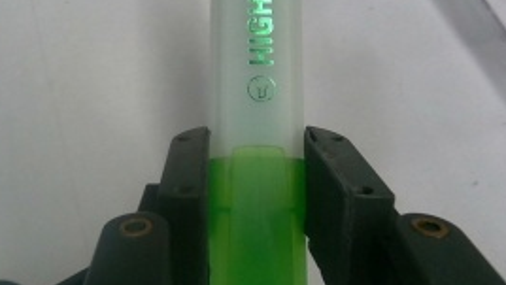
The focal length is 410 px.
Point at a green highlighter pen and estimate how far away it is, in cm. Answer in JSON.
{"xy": [257, 257], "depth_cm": 8.2}
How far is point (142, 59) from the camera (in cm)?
18.4
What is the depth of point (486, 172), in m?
0.166
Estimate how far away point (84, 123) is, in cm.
17.2
